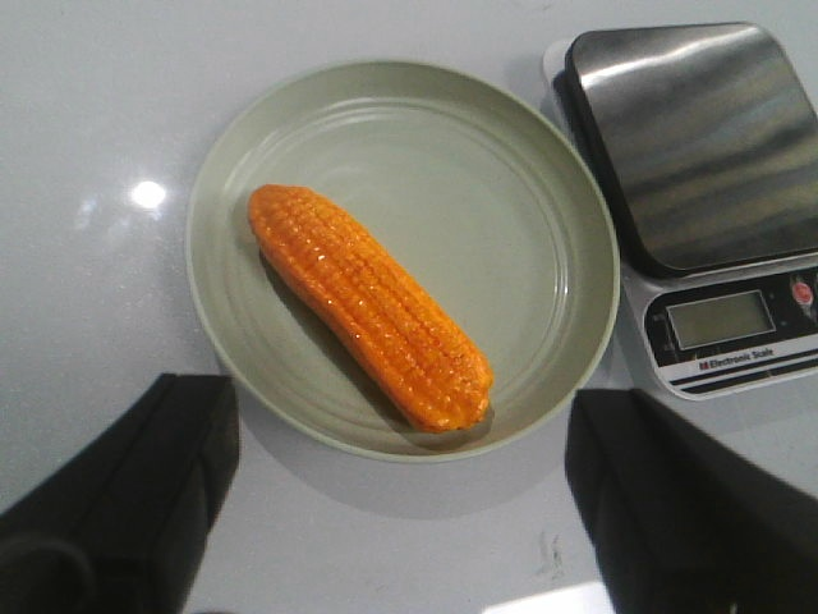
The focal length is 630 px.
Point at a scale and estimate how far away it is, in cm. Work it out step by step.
Pixel: (692, 122)
Endpoints: (653, 28), (783, 378)
Span in pixels = √((783 − 653)² + (378 − 28)²) = 373 px
True span ≈ 19.7 cm
Distance = focal length × true span / span in pixels = 630 × 19.7 / 373 = 33.3 cm
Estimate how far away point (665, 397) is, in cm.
31.2
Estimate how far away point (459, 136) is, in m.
0.334
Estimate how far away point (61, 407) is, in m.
0.261
